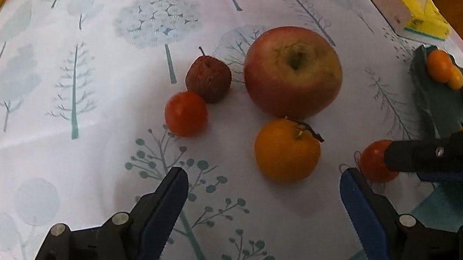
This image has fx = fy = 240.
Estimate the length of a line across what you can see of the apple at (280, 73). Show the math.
Actual size ≈ 6.2 cm
Edge pixels: (243, 73), (341, 73)
Size in pixels = 341 − 243 = 98 px
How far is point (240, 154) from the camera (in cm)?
15.5
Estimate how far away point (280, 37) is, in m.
0.142
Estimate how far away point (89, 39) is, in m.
0.171
